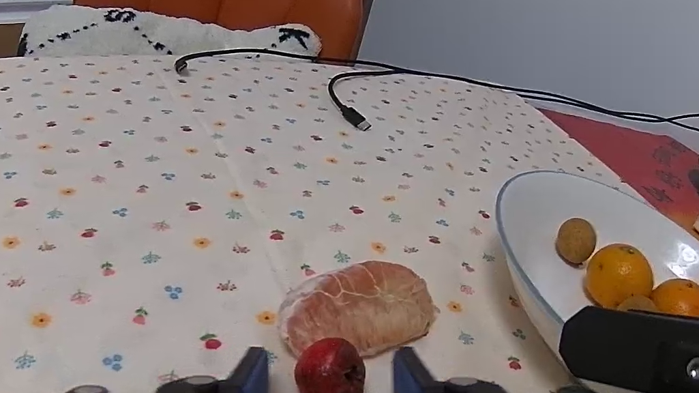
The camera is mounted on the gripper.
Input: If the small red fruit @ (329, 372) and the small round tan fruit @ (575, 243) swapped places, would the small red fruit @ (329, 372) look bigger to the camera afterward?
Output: no
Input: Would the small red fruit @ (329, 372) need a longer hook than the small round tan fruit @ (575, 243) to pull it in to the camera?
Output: no
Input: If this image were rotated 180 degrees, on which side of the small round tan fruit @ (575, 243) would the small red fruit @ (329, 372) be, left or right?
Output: right
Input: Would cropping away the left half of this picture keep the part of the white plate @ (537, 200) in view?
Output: yes
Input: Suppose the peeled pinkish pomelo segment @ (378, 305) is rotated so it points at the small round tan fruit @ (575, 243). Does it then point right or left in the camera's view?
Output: right
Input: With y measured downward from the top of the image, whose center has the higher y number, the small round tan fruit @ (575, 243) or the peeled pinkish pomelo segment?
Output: the peeled pinkish pomelo segment
